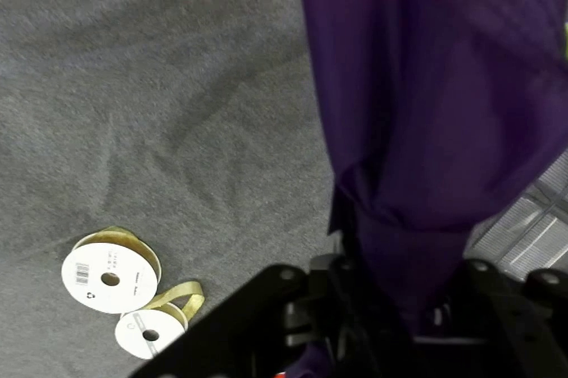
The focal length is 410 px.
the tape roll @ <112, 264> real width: 4.1 inches
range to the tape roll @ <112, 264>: 18.5 inches
